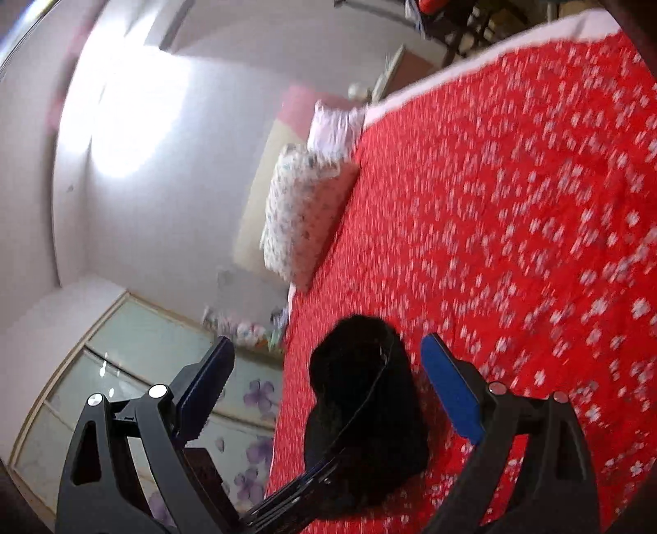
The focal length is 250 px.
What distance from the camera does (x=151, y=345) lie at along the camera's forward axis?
1.962 m

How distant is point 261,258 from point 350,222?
1260 mm

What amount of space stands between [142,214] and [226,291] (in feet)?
3.882

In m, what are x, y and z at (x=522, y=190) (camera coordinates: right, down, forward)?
(0.206, -0.083, 0.202)

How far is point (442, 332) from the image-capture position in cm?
27.8

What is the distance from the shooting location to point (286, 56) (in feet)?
4.616

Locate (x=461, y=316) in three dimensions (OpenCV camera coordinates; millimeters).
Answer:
(149, 54, 255)

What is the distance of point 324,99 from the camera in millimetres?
1491

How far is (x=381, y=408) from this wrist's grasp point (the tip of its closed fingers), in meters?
0.146

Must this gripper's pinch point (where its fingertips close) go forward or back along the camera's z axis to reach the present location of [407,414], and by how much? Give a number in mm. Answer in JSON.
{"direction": "forward", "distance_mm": 90}

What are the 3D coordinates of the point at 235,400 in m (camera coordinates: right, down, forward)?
(-0.837, 1.184, 1.937)

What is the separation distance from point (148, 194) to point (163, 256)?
63.6 centimetres

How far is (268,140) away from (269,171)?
0.779 ft

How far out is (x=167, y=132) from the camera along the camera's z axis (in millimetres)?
1620

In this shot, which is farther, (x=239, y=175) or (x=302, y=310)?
(x=239, y=175)

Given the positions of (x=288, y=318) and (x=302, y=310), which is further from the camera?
(x=288, y=318)

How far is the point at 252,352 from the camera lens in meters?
2.494

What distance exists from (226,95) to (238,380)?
2.502 meters

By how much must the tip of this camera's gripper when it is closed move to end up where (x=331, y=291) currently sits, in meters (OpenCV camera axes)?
(0.007, 0.050, 0.789)

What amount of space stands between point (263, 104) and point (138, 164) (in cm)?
130.9

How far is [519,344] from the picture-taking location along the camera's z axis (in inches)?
6.46

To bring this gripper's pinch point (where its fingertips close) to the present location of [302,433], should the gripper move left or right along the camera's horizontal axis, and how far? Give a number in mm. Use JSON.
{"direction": "left", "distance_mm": 84}

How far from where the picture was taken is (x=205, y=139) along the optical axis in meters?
1.691

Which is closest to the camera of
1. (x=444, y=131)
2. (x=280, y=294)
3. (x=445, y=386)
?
(x=445, y=386)

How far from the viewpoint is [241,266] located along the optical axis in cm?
219.8

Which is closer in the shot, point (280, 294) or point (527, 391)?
point (527, 391)

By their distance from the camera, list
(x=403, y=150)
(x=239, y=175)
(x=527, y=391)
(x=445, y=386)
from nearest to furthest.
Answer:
(x=445, y=386) < (x=527, y=391) < (x=403, y=150) < (x=239, y=175)
